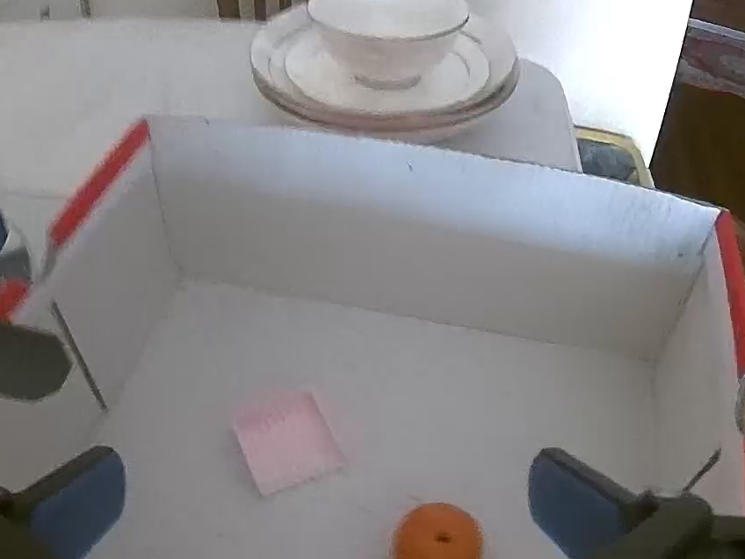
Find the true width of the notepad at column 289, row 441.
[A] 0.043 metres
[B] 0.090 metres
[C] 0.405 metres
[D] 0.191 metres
[A] 0.043 metres

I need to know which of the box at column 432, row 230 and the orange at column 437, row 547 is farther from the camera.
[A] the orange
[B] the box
[B] the box

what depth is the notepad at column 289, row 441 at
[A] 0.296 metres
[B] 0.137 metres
[A] 0.296 metres

